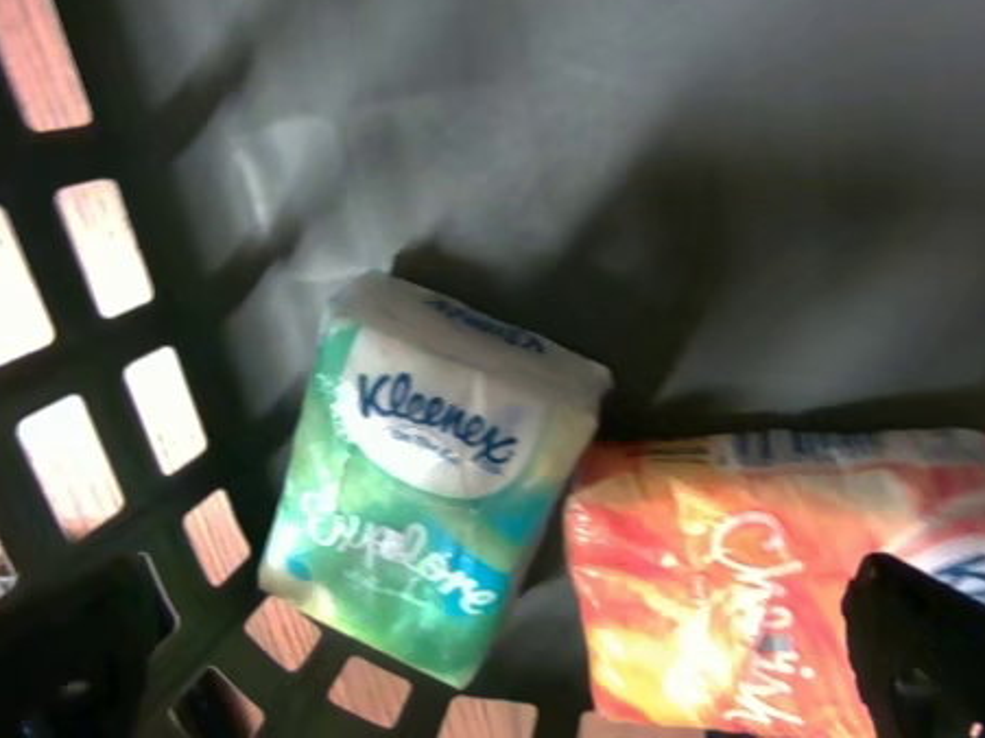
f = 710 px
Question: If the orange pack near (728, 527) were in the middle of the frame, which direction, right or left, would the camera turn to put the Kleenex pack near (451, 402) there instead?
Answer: left

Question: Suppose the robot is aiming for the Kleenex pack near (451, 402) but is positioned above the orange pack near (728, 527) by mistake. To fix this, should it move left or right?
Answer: left

